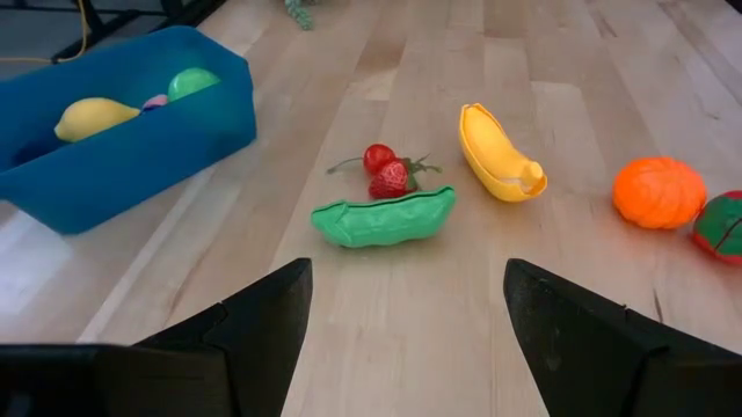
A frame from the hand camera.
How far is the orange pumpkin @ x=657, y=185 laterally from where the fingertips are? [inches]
Maybe 6.6in to the right.
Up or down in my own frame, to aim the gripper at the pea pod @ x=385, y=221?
It's down in the gripper's frame.
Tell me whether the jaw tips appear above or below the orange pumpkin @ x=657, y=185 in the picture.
The jaw tips appear below the orange pumpkin @ x=657, y=185 in the picture.
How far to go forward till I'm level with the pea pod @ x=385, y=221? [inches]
4.7in along the approach axis.
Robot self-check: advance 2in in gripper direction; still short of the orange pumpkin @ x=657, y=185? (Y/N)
Y
